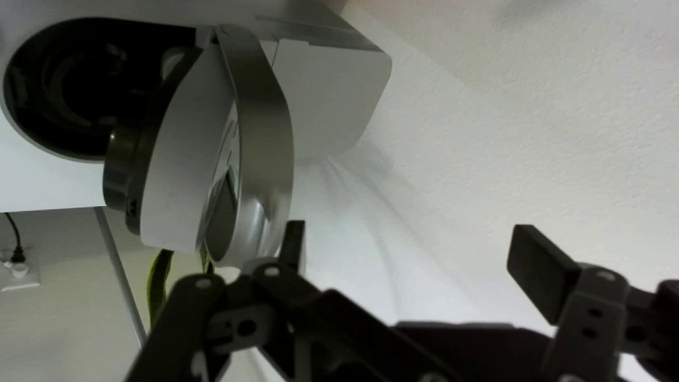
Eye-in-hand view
Question: How far is the spot at [315, 173] from where the picture was taken (cm)? Round it. Tell me briefly.
Answer: 83 cm or so.

Question: From where this photo was taken, how far away is the lid at [264, 138] (cm)? Round it. Tell me briefly.
Answer: Looks like 18 cm.

Question: How far does the spot at [225, 28] sit from the lid at [264, 138] (cm)? Round it. Tell me briefly.
Answer: My estimate is 9 cm.

Question: what is the distance from camera to the spot at [615, 57] minus the distance to the spot at [225, 28]
Measure in cm. Round it. Tell me briefly.
Answer: Close to 20 cm.

Question: The spot at [484, 147] is how far from the camera (cm)? Round it. Tell me briefly.
Answer: Depth: 55 cm.

Question: From where the camera stands, is the spot at [144, 221] or the spot at [600, 243] closer? Tell me briefly.
Answer: Going with the spot at [144, 221].

